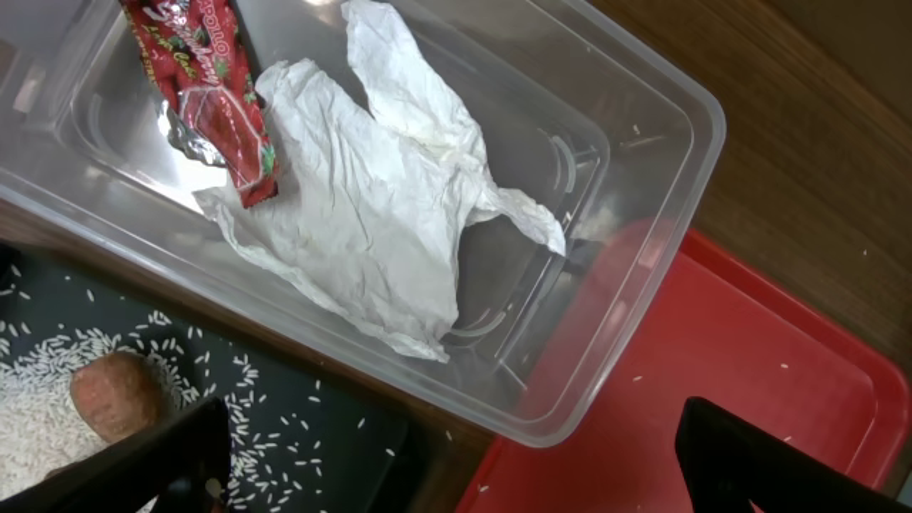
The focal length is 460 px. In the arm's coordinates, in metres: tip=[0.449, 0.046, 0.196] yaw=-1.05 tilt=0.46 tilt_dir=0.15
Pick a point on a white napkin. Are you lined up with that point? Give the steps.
White napkin: at (388, 185)
Spot straight below the gripper: (403, 313)
Offset right in the image ≈ -0.007 m
Offset up in the image ≈ 0.070 m
Image right, in the arm's axes = (cos(yaw), sin(yaw)) = (cos(-1.05), sin(-1.05)) = (0.498, -0.867)
Image up, in the arm's axes = (-sin(yaw), cos(yaw)) = (0.867, 0.498)
Move = offset right × image right + offset up × image up = -0.007 × (0.498, -0.867) + 0.070 × (0.867, 0.498) = (0.057, 0.041) m
Target = tip + move = (0.449, 0.046) + (0.057, 0.041) = (0.506, 0.087) m
Distance to move = √(0.057² + 0.041²) = 0.070 m
Lined up (within 0.02 m)? 0.070 ≥ 0.02, so no
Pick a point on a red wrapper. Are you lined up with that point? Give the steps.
Red wrapper: at (185, 29)
Spot straight below the gripper: (403, 313)
Offset right in the image ≈ -0.118 m
Offset up in the image ≈ 0.153 m
Image right, in the arm's axes = (cos(yaw), sin(yaw)) = (cos(-1.05), sin(-1.05)) = (0.498, -0.867)
Image up, in the arm's axes = (-sin(yaw), cos(yaw)) = (0.867, 0.498)
Move = offset right × image right + offset up × image up = -0.118 × (0.498, -0.867) + 0.153 × (0.867, 0.498) = (0.074, 0.178) m
Target = tip + move = (0.449, 0.046) + (0.074, 0.178) = (0.523, 0.224) m
Distance to move = √(0.074² + 0.178²) = 0.193 m
Lined up (within 0.02 m)? 0.193 ≥ 0.02, so no
